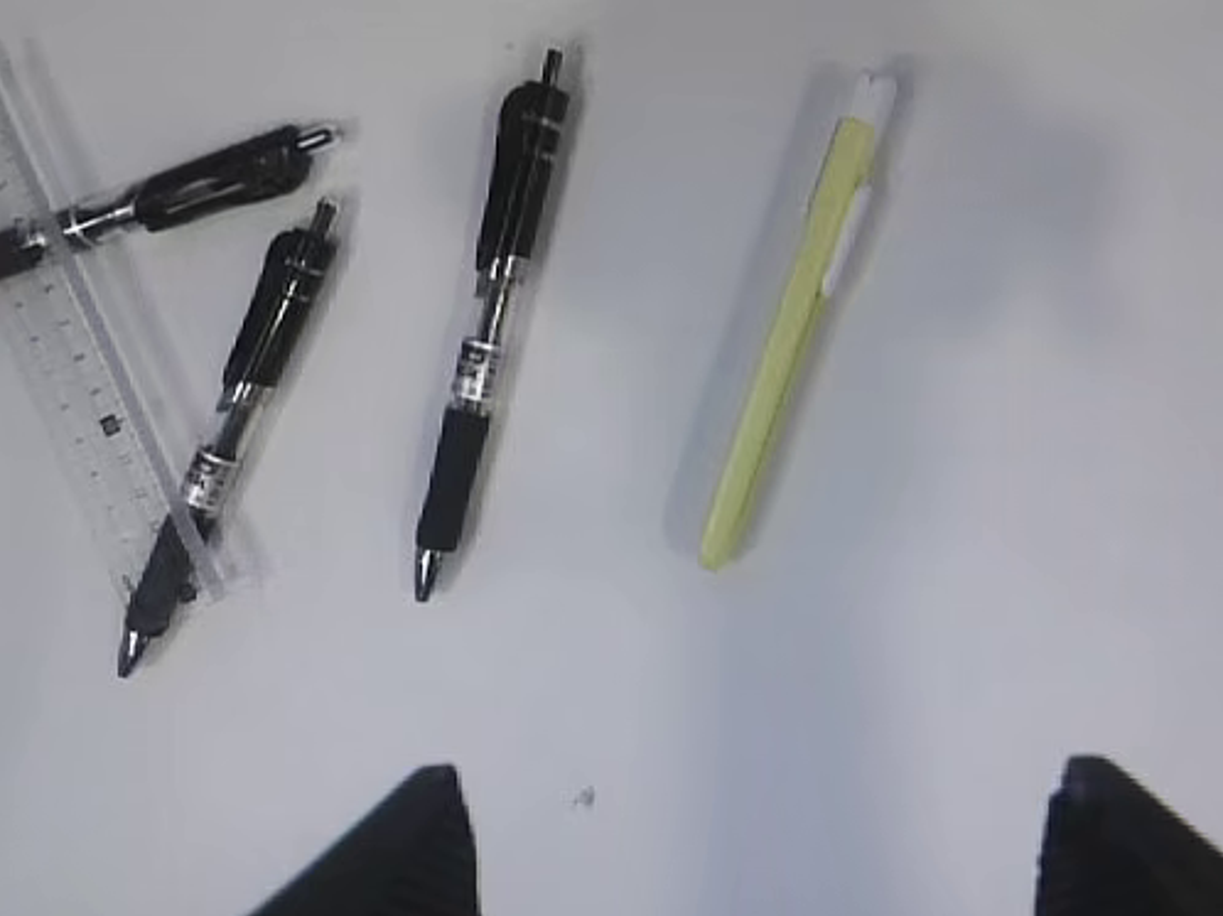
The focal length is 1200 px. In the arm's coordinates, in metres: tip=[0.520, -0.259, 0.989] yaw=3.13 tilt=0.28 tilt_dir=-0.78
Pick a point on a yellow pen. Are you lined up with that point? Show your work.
Yellow pen: at (841, 197)
Where the gripper would land: (888, 469)
Gap right in the picture ≈ -0.014 m
Gap up in the picture ≈ 0.067 m
Picture right, in the arm's axes = (cos(yaw), sin(yaw)) = (cos(3.13), sin(3.13)) = (-1.000, 0.012)
Picture up, in the arm's axes = (-sin(yaw), cos(yaw)) = (-0.012, -1.000)
Move = gap right × picture right + gap up × picture up = -0.014 × (-1.000, 0.012) + 0.067 × (-0.012, -1.000) = (0.013, -0.067) m
Goal = tip + move = (0.520, -0.259) + (0.013, -0.067) = (0.533, -0.326) m
Length of the move = √(0.013² + (-0.067)²) = 0.068 m
Lined up (within 0.02 m)? 0.068 ≥ 0.02, so no
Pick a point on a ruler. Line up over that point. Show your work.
Ruler: at (87, 394)
Where the gripper would land: (888, 469)
Gap right in the picture ≈ -0.228 m
Gap up in the picture ≈ 0.013 m
Picture right, in the arm's axes = (cos(yaw), sin(yaw)) = (cos(3.13), sin(3.13)) = (-1.000, 0.012)
Picture up, in the arm's axes = (-sin(yaw), cos(yaw)) = (-0.012, -1.000)
Move = gap right × picture right + gap up × picture up = -0.228 × (-1.000, 0.012) + 0.013 × (-0.012, -1.000) = (0.228, -0.016) m
Goal = tip + move = (0.520, -0.259) + (0.228, -0.016) = (0.748, -0.275) m
Length of the move = √(0.228² + (-0.016)²) = 0.229 m
Already lined up (within 0.02 m)? 0.229 ≥ 0.02, so no
